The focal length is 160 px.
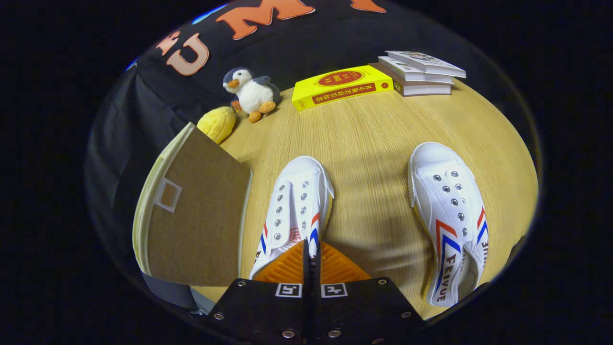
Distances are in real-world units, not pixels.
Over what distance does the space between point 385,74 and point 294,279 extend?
0.49 metres

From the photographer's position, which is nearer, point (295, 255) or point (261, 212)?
point (295, 255)

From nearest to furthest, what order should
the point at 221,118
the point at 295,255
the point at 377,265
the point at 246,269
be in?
the point at 295,255, the point at 377,265, the point at 246,269, the point at 221,118

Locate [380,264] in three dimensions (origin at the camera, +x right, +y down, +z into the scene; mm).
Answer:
(74, 105, 133)

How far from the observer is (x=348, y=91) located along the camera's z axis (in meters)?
0.32

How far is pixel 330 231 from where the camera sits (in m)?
0.18

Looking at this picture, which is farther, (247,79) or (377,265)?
(247,79)

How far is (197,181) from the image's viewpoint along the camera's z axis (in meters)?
0.18

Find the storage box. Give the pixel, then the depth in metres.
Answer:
[196,215], 0.164 metres

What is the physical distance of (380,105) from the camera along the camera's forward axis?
0.28 metres

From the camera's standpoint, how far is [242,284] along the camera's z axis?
0.200 ft

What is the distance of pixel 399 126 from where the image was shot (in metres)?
0.23

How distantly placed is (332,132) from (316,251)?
0.782 feet

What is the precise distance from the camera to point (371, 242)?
5.99 inches

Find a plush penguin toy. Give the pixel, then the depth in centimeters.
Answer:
(250,93), 38.5 centimeters

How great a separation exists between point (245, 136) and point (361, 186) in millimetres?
387

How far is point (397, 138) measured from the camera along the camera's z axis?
0.709ft

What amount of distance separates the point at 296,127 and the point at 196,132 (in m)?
0.22

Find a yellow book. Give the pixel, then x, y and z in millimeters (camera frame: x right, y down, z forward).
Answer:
[341, 86], at (71, -255, 313)

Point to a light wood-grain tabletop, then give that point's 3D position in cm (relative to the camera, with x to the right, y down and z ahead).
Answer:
(373,143), at (9.8, -6.3, 22.9)

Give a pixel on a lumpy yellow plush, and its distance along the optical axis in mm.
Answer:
(216,124), 416 mm

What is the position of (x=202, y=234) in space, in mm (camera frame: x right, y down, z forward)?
(-147, 87, 163)
